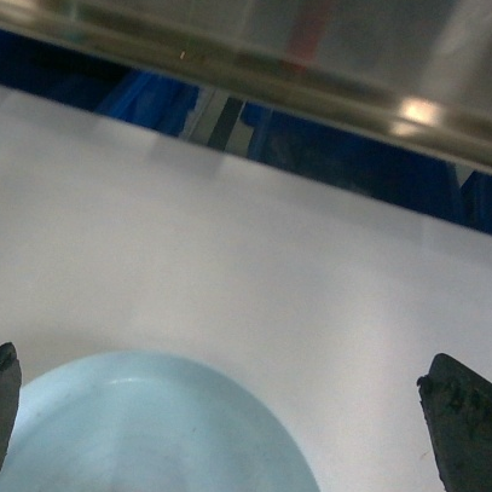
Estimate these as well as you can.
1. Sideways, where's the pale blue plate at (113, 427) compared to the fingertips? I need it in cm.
4.5 centimeters left
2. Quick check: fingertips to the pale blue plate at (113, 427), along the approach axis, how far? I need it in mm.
97 millimeters
